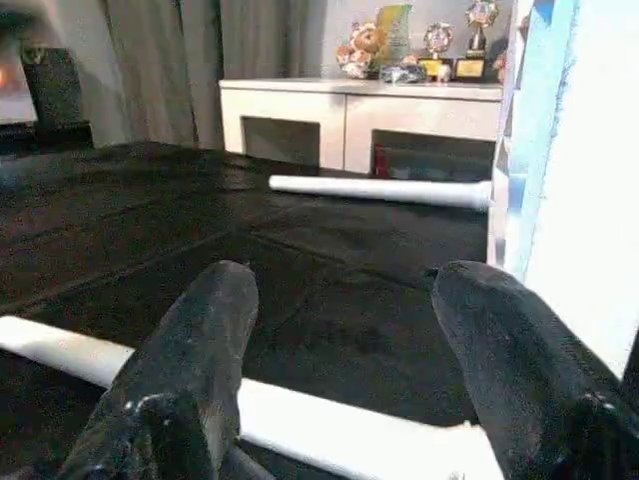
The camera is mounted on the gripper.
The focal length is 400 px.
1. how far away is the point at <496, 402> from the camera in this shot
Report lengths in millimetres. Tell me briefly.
The point at <496, 402> appears at a camera distance of 76 mm.
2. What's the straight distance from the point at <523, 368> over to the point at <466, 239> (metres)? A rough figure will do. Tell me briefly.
The point at <523, 368> and the point at <466, 239> sit about 0.45 m from each other.
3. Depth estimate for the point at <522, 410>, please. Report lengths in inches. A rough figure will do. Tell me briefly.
From the viewpoint of this photo, the point at <522, 410> is 3 in away.
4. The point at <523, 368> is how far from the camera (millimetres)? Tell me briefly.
The range from the camera to the point at <523, 368> is 69 mm.
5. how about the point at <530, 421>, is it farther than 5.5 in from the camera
no
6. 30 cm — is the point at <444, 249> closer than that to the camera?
no
